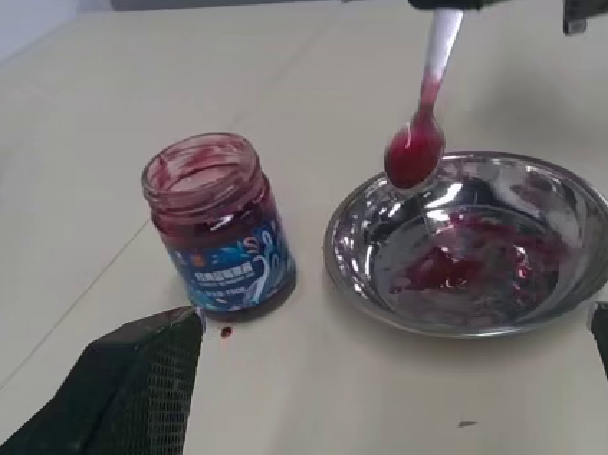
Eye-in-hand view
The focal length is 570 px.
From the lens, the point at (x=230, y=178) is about 24.6 cm away.
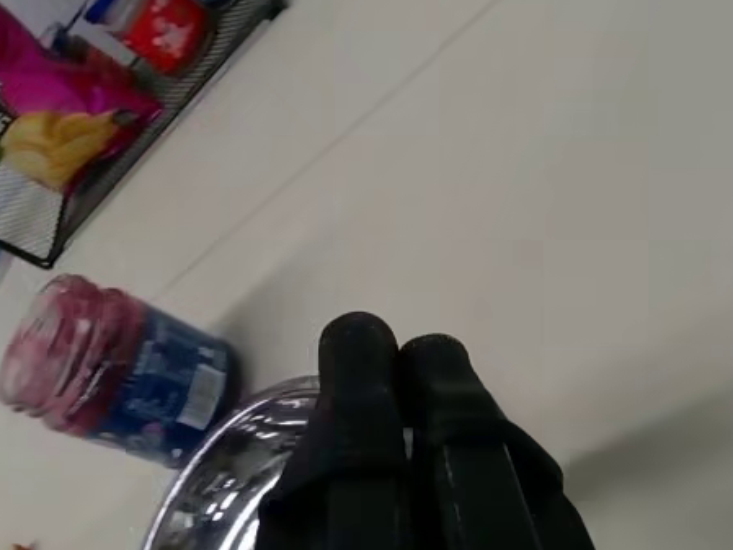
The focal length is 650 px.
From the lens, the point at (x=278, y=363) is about 24.9 cm away.
